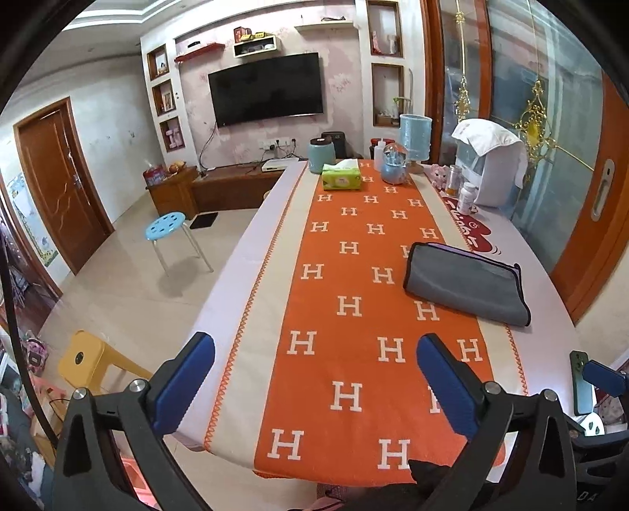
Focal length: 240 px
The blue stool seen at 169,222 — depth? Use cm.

~138.8 centimeters

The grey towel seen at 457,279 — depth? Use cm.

~45.6 centimeters

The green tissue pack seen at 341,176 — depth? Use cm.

~78.4 centimeters

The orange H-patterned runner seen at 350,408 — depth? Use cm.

~30.4 centimeters

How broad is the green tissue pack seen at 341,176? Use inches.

~5.2 inches

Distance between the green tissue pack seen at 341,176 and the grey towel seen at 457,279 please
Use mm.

~515 millimeters

